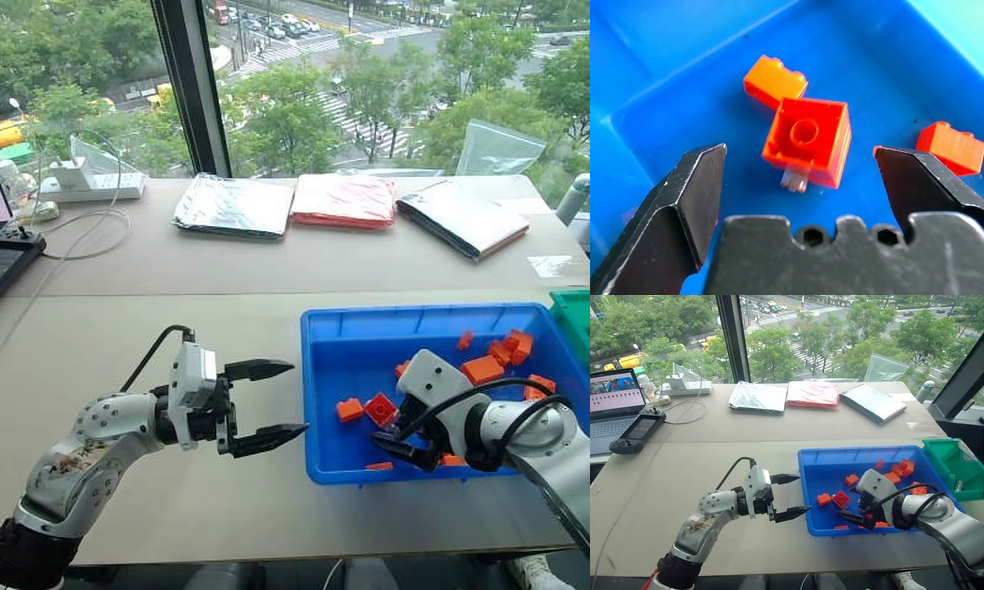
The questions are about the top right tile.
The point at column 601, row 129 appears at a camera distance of 14.4 centimeters.
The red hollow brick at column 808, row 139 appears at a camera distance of 12.3 centimeters.
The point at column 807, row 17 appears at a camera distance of 17.3 centimeters.
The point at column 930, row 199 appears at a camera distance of 6.9 centimeters.
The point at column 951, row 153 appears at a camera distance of 13.4 centimeters.
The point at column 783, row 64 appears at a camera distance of 16.3 centimeters.
